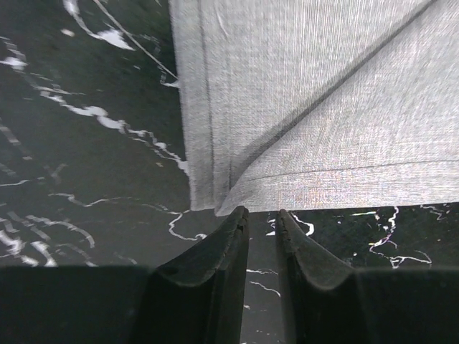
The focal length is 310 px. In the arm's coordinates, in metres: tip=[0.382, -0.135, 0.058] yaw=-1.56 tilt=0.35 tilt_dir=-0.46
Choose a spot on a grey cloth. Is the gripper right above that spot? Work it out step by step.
Grey cloth: pixel (366, 103)
Where the gripper would land: (252, 178)
Offset right in the picture ≈ 0.061 m
Offset up in the picture ≈ 0.039 m
Picture right, in the arm's axes = (cos(yaw), sin(yaw)) = (cos(-1.56), sin(-1.56)) = (0.011, -1.000)
Picture up, in the arm's axes = (-sin(yaw), cos(yaw)) = (1.000, 0.011)
Move = offset right × picture right + offset up × picture up = 0.061 × (0.011, -1.000) + 0.039 × (1.000, 0.011) = (0.040, -0.061) m
Goal = tip + move = (0.382, -0.135) + (0.040, -0.061) = (0.422, -0.196) m
Length of the move = √(0.040² + (-0.061)²) = 0.073 m
Lined up (within 0.02 m)? 0.073 ≥ 0.02, so no
